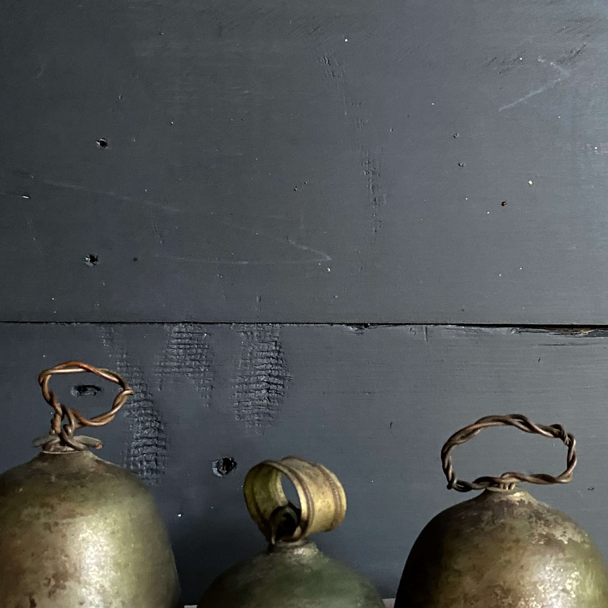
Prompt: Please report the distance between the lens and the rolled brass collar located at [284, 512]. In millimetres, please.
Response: 441 millimetres or so.

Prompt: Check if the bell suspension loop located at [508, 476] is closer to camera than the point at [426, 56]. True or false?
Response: True

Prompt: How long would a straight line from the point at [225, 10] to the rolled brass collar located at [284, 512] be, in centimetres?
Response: I'd say 25.6 centimetres.

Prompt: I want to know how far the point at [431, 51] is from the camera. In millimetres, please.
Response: Its depth is about 544 millimetres.

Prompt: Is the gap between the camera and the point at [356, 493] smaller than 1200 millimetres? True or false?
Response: True

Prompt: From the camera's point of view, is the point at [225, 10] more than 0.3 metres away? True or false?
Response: True

